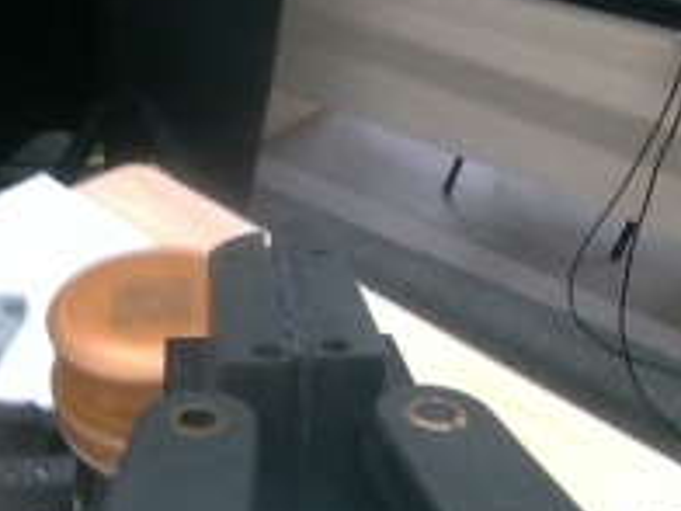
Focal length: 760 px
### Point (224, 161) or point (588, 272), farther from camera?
I think point (588, 272).

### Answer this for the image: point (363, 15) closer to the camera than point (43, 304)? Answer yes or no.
No.

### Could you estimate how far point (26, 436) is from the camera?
I'd estimate 0.21 m.

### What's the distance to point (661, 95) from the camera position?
Depth: 1.34 m.

